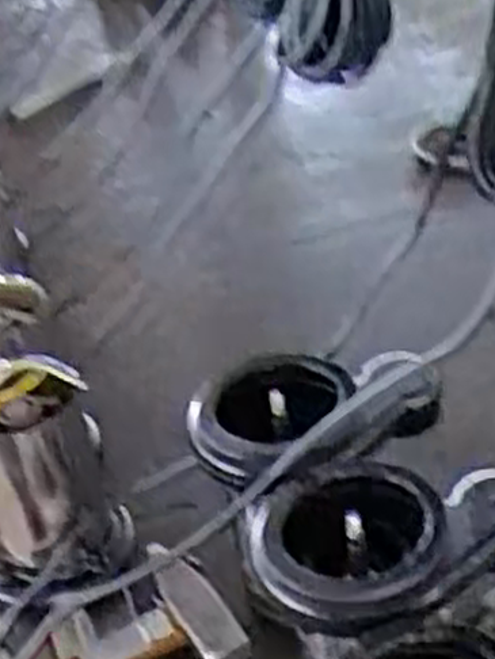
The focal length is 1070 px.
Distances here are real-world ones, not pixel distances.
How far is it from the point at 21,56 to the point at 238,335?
74.8 cm

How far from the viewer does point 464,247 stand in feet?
3.68

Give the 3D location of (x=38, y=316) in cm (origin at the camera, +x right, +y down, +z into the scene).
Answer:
(-16.9, -0.9, 88.6)

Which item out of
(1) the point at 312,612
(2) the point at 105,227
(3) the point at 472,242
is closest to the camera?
(1) the point at 312,612

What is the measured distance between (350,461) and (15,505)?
0.27 meters

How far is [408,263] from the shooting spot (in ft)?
3.84

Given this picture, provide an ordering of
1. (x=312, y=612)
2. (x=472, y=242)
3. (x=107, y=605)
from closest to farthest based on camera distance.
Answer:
1. (x=312, y=612)
2. (x=107, y=605)
3. (x=472, y=242)

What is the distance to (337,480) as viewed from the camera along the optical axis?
65.6 centimetres

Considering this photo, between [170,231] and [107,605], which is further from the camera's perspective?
[170,231]

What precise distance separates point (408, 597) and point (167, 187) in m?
0.79

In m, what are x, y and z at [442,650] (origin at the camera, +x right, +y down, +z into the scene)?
(0.102, 0.168, 0.544)

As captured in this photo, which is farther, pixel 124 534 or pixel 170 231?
pixel 170 231

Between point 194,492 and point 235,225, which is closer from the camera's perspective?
point 194,492

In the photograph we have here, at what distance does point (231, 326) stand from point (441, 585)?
2.081ft

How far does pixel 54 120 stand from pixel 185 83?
0.27 metres

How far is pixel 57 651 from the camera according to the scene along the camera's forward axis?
77.1 centimetres

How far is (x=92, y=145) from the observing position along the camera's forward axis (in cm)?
135.4

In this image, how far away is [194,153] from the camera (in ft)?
4.26

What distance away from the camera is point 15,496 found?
776 millimetres

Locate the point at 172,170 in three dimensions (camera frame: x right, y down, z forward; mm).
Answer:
(-87, -185, 1295)

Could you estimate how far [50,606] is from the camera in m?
0.80

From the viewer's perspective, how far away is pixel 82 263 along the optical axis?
1222 millimetres

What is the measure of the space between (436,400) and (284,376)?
0.11 metres
